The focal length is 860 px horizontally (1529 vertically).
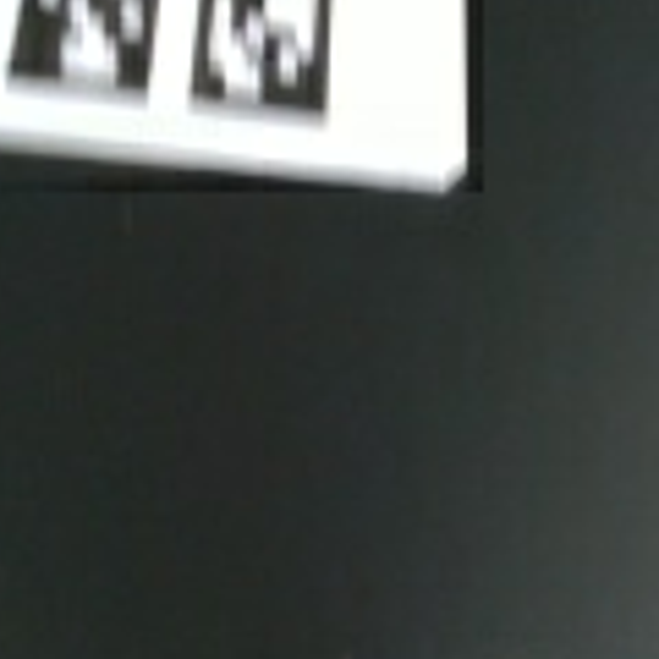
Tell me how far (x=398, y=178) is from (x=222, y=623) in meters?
0.105

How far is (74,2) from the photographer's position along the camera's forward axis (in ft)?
1.060

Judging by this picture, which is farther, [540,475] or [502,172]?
[502,172]

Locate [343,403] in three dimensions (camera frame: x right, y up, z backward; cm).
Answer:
(0.4, -1.3, -27.5)

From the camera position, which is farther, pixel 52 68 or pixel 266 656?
pixel 52 68

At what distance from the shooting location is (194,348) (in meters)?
0.282

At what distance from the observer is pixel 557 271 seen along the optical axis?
28.9 centimetres

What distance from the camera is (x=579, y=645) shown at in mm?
249

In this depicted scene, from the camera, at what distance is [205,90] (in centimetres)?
31.2

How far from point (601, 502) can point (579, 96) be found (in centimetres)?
9.3

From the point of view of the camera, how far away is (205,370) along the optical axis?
27.9 centimetres

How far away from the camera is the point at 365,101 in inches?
12.24

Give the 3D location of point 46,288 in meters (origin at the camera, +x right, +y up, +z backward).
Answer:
(-0.088, 0.007, -0.289)

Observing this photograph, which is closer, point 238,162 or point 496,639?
point 496,639

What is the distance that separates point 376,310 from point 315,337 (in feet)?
0.067

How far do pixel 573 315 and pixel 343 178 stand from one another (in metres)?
0.083

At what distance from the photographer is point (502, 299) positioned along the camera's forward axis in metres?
0.286

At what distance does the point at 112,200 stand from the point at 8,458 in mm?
57

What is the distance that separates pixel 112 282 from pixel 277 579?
7.9 centimetres

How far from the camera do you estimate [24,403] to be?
27.7 centimetres

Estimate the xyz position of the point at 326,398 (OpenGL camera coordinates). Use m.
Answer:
(-0.001, -0.012, -0.276)
